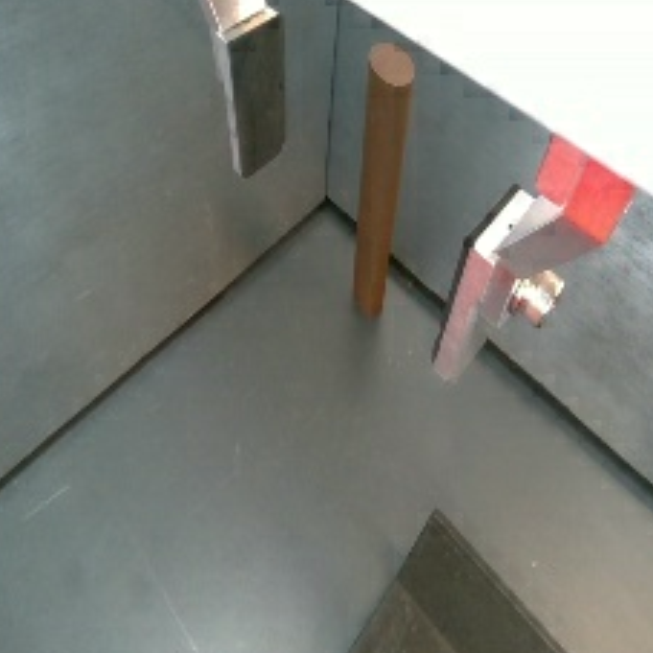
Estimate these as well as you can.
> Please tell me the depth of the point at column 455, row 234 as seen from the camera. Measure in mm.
351 mm
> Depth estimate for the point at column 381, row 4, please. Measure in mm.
85 mm
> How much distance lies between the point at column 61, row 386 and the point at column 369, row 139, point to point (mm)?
237 mm
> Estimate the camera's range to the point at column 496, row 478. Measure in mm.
298 mm
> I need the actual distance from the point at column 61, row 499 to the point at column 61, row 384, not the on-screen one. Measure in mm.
57 mm
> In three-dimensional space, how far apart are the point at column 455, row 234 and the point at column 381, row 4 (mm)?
281 mm
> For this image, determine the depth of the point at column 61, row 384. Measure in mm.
300 mm
